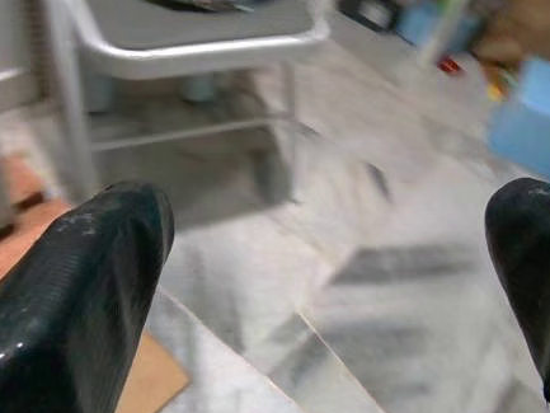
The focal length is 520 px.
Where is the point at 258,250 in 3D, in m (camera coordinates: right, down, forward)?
(-0.032, 0.088, 1.036)

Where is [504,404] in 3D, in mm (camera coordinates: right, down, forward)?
(422, 363, 932)

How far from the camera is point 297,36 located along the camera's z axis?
0.83 metres

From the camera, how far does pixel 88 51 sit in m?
0.72

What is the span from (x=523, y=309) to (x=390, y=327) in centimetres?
94.2

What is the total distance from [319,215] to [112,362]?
1062mm

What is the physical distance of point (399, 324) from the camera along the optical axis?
99.4cm

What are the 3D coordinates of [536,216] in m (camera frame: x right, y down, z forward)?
(0.044, 0.002, 0.084)

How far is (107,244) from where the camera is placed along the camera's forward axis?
7.2cm

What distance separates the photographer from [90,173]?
934 millimetres

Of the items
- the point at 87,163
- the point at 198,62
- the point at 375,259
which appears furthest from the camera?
the point at 375,259

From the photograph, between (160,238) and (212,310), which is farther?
(212,310)

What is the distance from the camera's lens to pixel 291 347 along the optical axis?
36.34 inches

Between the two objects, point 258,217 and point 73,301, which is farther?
point 258,217

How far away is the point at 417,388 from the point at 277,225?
0.41 metres

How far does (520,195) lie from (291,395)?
0.84 meters

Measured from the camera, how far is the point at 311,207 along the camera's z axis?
114.2cm

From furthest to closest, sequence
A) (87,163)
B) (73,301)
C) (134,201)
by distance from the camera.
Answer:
(87,163) > (134,201) > (73,301)

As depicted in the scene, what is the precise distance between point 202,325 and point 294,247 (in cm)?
25.3

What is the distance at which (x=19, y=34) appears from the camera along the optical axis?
1.05m

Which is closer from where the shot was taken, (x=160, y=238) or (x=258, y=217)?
(x=160, y=238)

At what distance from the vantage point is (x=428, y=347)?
3.197 feet

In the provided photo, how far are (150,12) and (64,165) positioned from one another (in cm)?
43.7
